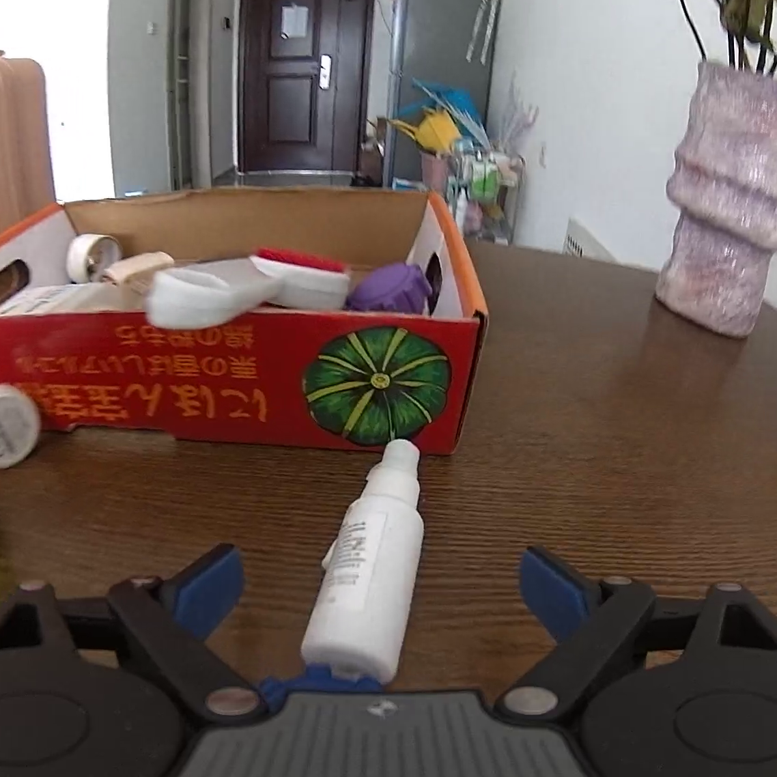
**Looking at the picture, what's the actual width of the white bottle near (x=361, y=609), in centimeters?**
2.8 centimeters.

**the depth at the white tape roll near (x=92, y=255), in centimeters?**
34.1 centimeters.

